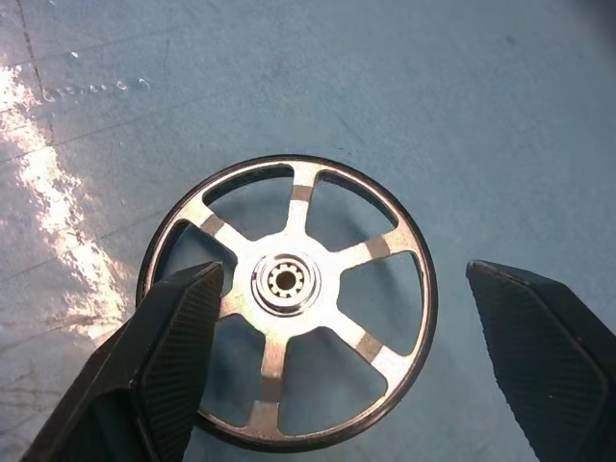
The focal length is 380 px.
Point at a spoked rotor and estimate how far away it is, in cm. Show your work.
Position in the image: (287, 301)
Edge pixels: (228, 168), (360, 431)
Apparent size = sqrt((360 - 228)^2 + (431 - 168)^2) = 294 px
Actual size ≈ 8.1 cm
Depth = focal length * actual size / apparent size = 380 * 8.1 / 294 = 10.5 cm
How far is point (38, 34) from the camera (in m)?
0.140
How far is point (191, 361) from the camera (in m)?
0.076
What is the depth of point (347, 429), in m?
0.100
